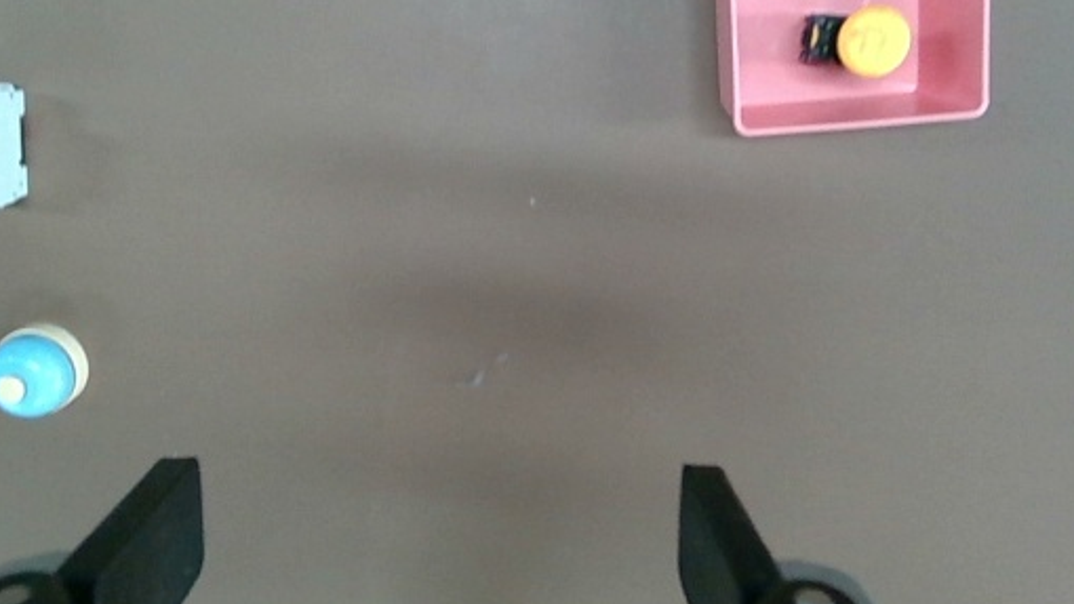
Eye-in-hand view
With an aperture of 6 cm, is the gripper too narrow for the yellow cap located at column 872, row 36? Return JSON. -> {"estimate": false}
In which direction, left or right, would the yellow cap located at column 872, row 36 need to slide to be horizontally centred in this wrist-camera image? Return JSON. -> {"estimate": "left"}
